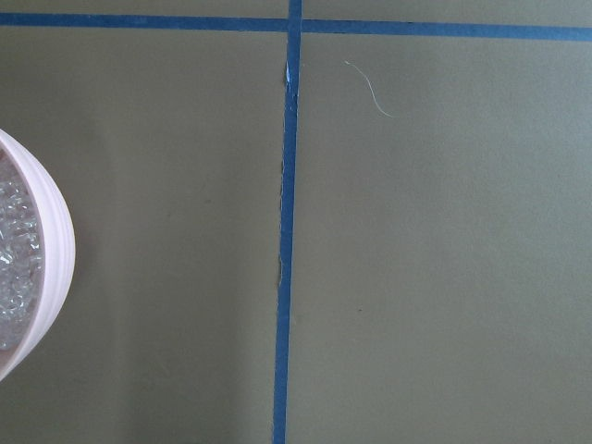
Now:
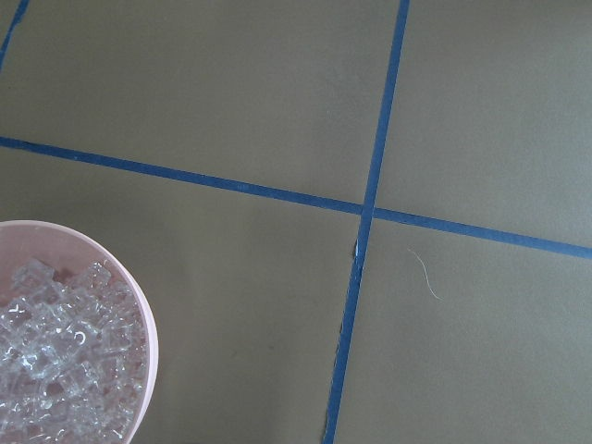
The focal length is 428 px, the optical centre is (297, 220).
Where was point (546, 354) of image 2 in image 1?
[514, 158]
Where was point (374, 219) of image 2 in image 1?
[303, 34]
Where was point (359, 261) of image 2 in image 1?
[292, 88]
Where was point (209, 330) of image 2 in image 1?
[136, 194]
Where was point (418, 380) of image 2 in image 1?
[374, 209]
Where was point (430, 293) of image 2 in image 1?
[378, 111]
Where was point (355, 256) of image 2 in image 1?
[287, 83]
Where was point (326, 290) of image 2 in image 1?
[260, 128]
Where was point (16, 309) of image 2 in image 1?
out of view
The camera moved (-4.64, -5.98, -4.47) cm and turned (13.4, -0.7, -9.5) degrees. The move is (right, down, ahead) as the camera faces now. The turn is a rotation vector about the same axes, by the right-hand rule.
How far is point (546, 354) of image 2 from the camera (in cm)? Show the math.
Same point in image 1: (514, 158)
Lens distortion: small
Without the rotation = (514, 158) rotated by (-13.4, 0.7, 9.5) degrees = (520, 296)
Shift in y = 296 - 354 = -58 px
Pixels from centre = 296 - 220 = 76 px
Depth = (focal length * move down - pixels from centre * move ahead) / shift = (428 * (-5.98) - 76 * (-4.47)) / (-58) = (-2559.44 - (-339.72)) / (-58) = -2219.72 / (-58) = 38.3 cm
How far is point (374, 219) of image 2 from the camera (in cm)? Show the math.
Same point in image 1: (303, 34)
Lens distortion: small
Without the rotation = (303, 34) rotated by (-13.4, 0.7, 9.5) degrees = (328, 147)
Shift in y = 147 - 219 = -72 px
Pixels from centre = 147 - 220 = -73 px
Depth = (focal length * move down - pixels from centre * move ahead) / shift = (428 * (-5.98) - (-73) * (-4.47)) / (-72) = (-2559.44 - 326.31) / (-72) = -2885.75 / (-72) = 40.1 cm
